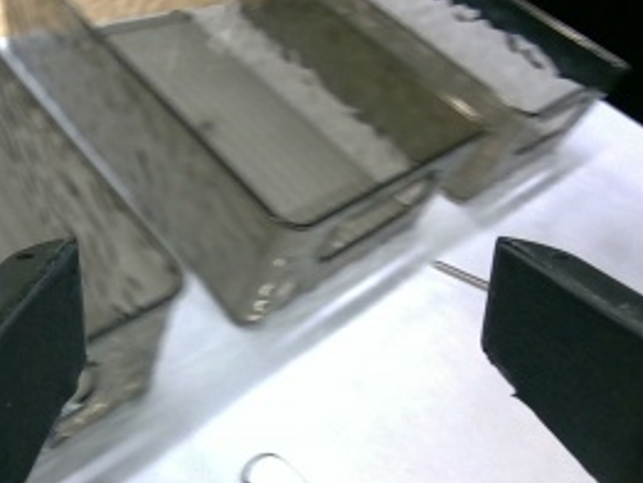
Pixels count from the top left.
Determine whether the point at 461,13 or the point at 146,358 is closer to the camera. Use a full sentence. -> Checking the point at 461,13 against the point at 146,358, the one with less depth is the point at 146,358.
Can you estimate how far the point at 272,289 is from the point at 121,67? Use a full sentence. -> Going straight from the point at 121,67 to the point at 272,289 covers 12.3 cm.
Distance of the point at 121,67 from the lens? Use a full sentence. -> The distance from the camera to the point at 121,67 is 23.4 cm.
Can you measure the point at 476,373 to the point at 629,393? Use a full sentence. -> The actual distance between the point at 476,373 and the point at 629,393 is close to 22.0 cm.
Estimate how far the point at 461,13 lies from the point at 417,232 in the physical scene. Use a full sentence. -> The vector from the point at 417,232 to the point at 461,13 has a length of 24.2 cm.
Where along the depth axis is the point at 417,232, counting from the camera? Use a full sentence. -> The point at 417,232 appears at a camera distance of 34.1 cm.
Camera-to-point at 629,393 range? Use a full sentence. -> Relative to the camera, the point at 629,393 sits at a depth of 7.5 cm.
